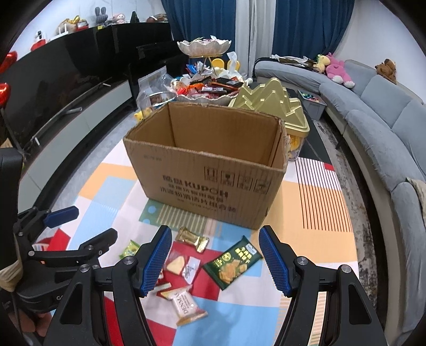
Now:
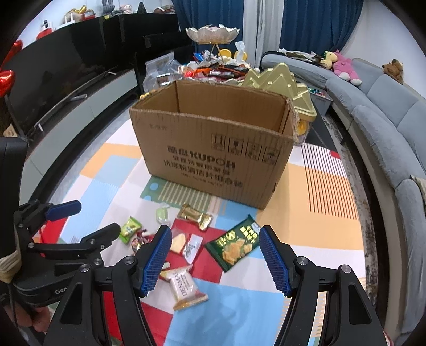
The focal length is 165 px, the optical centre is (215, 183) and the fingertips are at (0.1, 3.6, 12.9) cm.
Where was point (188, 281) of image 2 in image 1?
[189, 300]
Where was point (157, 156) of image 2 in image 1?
[153, 183]
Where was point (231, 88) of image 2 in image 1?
[223, 110]
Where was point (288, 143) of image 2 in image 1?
[278, 175]
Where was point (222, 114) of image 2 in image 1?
[215, 137]
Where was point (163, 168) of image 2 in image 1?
[159, 193]
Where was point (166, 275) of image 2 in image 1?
[167, 296]
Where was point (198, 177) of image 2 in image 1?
[194, 203]
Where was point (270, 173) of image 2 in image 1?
[261, 200]
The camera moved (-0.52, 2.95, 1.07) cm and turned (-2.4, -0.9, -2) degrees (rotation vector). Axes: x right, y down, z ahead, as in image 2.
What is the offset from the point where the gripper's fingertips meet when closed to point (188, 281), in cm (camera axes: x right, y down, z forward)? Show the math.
In image 1: (189, 300)
Lens distortion: too large to triangulate
Depth by eye: about 18.3 cm
Right of the camera: about -3.4 cm
Down from the camera: about 12.7 cm
Offset = (right, down, depth) - fingertips = (-3.4, 12.7, 18.3) - (0.1, 3.6, 12.9) = (-3.5, 9.1, 5.4) cm
Would closing now pinch that exact spot? no
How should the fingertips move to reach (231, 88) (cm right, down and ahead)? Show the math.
In image 1: (223, 110)
Lens distortion: too large to triangulate
Depth by eye: about 26.3 cm
Right of the camera: about 2.9 cm
Down from the camera: about -17.3 cm
Offset = (right, down, depth) - fingertips = (2.9, -17.3, 26.3) - (0.1, 3.6, 12.9) = (2.8, -20.9, 13.4) cm
Would closing now pinch that exact spot? no
